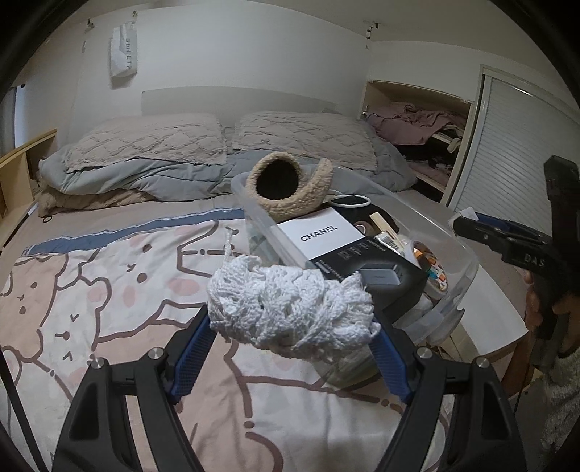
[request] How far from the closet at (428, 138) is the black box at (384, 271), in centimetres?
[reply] 114.9
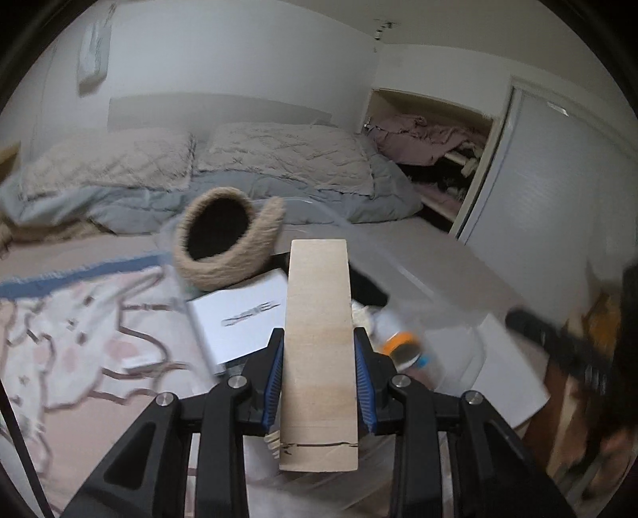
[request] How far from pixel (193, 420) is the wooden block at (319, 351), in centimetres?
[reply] 6.0
